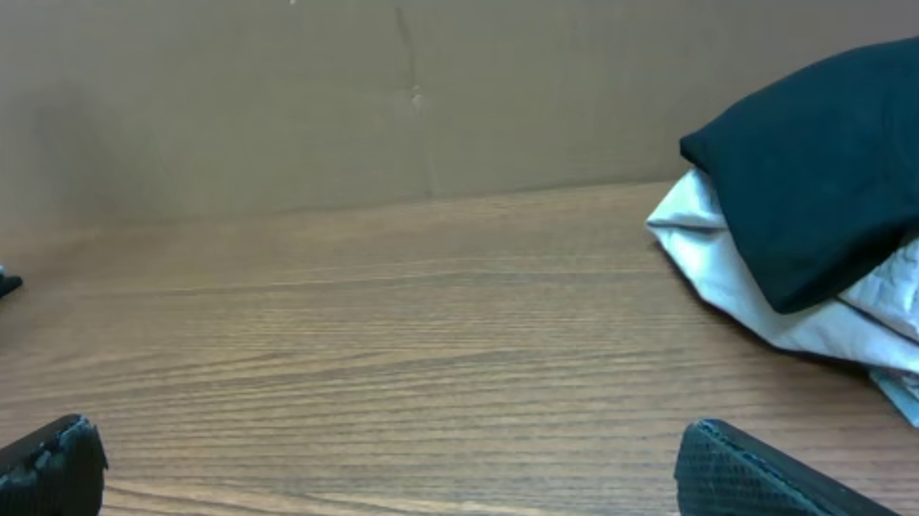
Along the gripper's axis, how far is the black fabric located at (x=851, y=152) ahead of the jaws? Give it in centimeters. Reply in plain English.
21.4cm or so.
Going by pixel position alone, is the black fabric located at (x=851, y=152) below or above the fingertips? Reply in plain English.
In the camera image, the black fabric located at (x=851, y=152) is above the fingertips.
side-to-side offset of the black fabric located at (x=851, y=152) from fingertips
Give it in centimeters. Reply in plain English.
Probably 22.4cm to the right.
